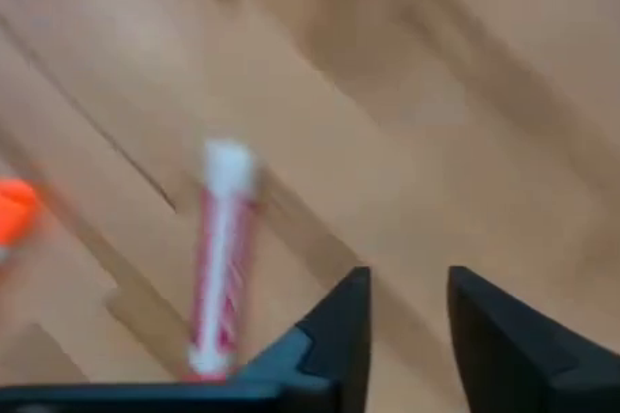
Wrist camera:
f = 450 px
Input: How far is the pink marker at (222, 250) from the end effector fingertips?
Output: roughly 106 mm
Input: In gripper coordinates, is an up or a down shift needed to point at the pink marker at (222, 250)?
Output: down
